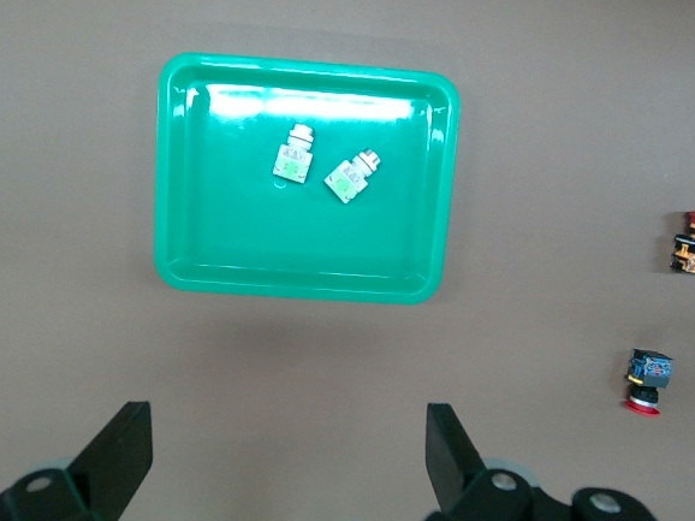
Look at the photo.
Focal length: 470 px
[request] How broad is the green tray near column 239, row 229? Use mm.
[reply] 333 millimetres
